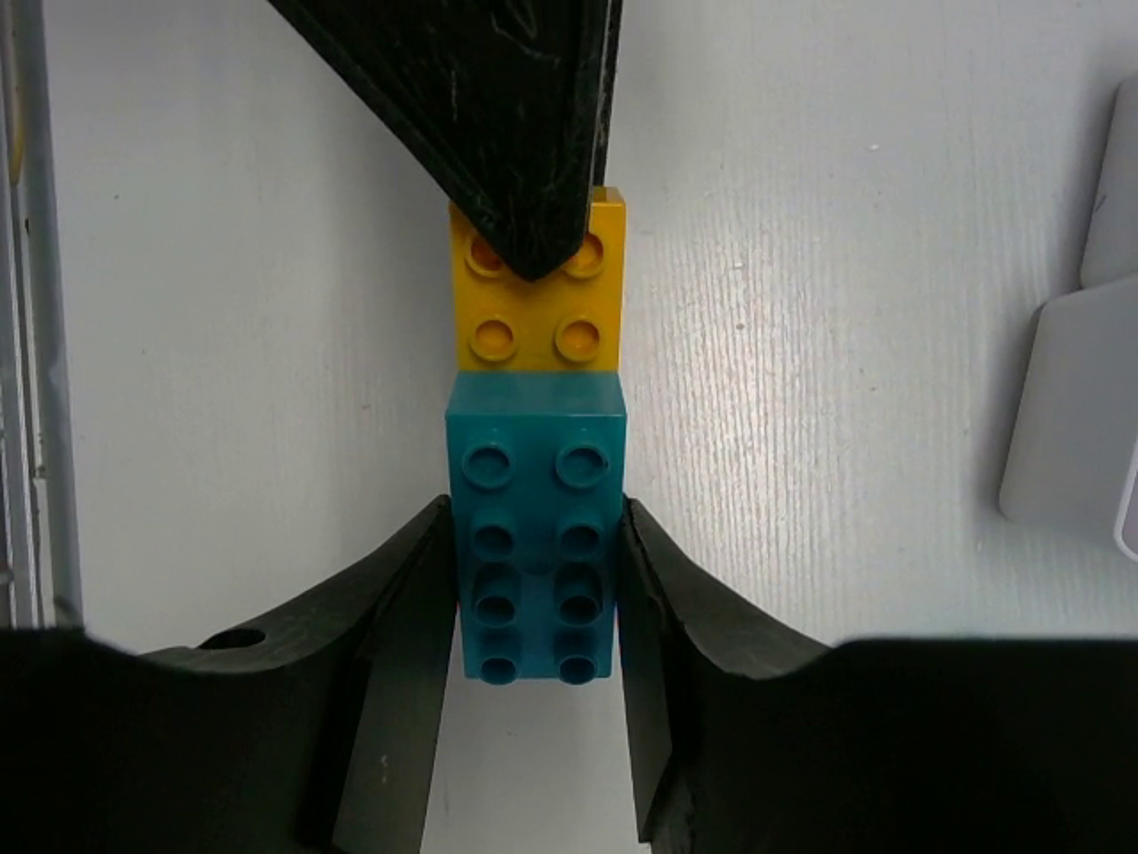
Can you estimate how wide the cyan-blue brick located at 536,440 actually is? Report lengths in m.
0.030 m

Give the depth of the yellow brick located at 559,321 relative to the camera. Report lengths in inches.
5.2 in

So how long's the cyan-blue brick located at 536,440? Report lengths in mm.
64 mm

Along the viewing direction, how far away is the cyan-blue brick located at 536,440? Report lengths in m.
0.123 m

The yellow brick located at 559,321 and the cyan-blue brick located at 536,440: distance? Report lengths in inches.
1.0 in

